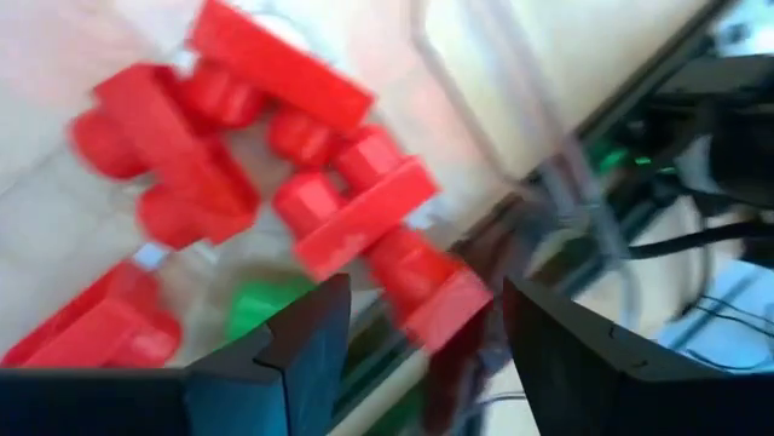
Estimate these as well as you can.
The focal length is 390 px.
Compute the distance from the fingertips to the green block @ (x=261, y=297). [inches]
about 3.5 inches
Compute the distance from the fingertips to the red block @ (x=232, y=41). [inches]
about 4.1 inches
